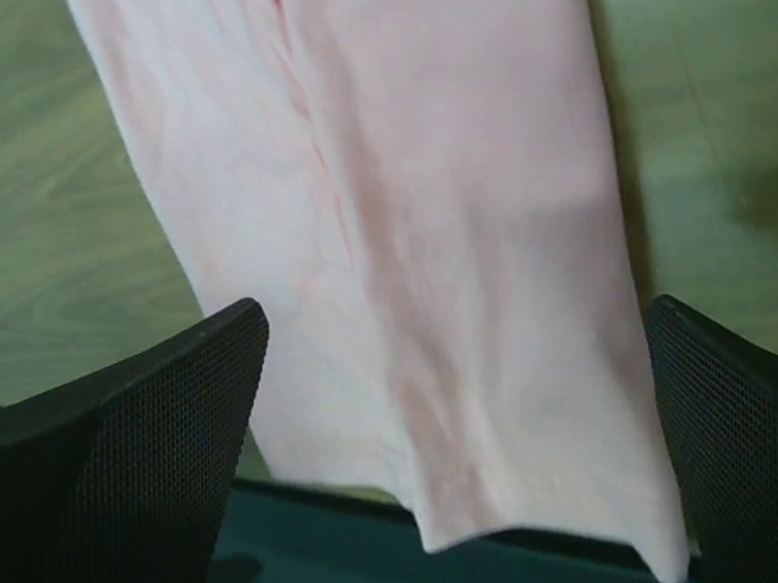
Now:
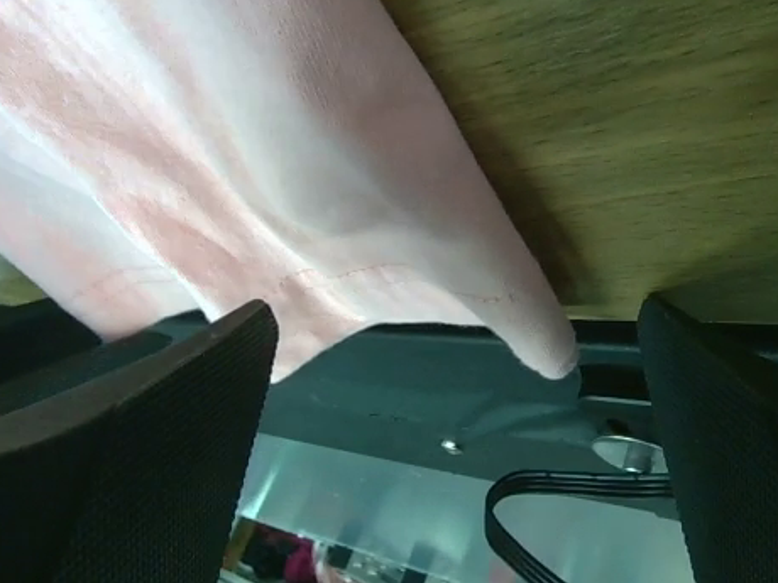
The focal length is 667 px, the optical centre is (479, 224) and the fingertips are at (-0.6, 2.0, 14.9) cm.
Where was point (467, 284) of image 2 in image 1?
[622, 487]
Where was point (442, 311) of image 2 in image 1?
[587, 518]
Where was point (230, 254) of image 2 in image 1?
[445, 437]
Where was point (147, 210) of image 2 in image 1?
[409, 391]
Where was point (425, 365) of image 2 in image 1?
out of view
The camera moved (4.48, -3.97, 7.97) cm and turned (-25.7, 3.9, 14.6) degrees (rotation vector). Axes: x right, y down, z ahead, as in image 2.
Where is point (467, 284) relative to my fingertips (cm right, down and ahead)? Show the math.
Match in image 1: (622, 487)
Lens distortion: small
Without the rotation = (622, 487) rotated by (25.7, -3.9, -14.6) degrees = (589, 142)
Shift in y = 142 - 284 = -142 px
Pixels from centre = 142 - 224 = -82 px
Depth = (focal length * move down - pixels from centre * move ahead) / shift = (667 * (-3.97) - (-82) * 7.97) / (-142) = (-2647.99 - (-653.54)) / (-142) = -1994.45 / (-142) = 14.0 cm
Right of the camera = (x - centre x) * depth / focal length = (467 - 479) * 14.0 / 667 = -0.3 cm
Down from the camera = (y - centre y) * depth / focal length = (284 - 224) * 14.0 / 667 = 1.3 cm
From the fingertips = (right, down, depth) - fingertips = (-0.3, 1.3, 14.0) - (-0.6, 2.0, 14.9) = (0.3, -0.7, -0.9) cm
Would closing now pinch that exact spot? maybe
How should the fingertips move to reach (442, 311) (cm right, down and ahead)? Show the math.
Match in image 1: (587, 518)
Lens distortion: small
Without the rotation = (587, 518) rotated by (25.7, -3.9, -14.6) degrees = (562, 176)
Shift in y = 176 - 311 = -135 px
Pixels from centre = 176 - 224 = -48 px
Depth = (focal length * move down - pixels from centre * move ahead) / shift = (667 * (-3.97) - (-48) * 7.97) / (-135) = (-2647.99 - (-382.56)) / (-135) = -2265.43 / (-135) = 16.8 cm
Right of the camera = (x - centre x) * depth / focal length = (442 - 479) * 16.8 / 667 = -0.9 cm
Down from the camera = (y - centre y) * depth / focal length = (311 - 224) * 16.8 / 667 = 2.2 cm
From the fingertips = (right, down, depth) - fingertips = (-0.9, 2.2, 16.8) - (-0.6, 2.0, 14.9) = (-0.3, 0.2, 1.9) cm
Would closing now pinch that exact spot? maybe
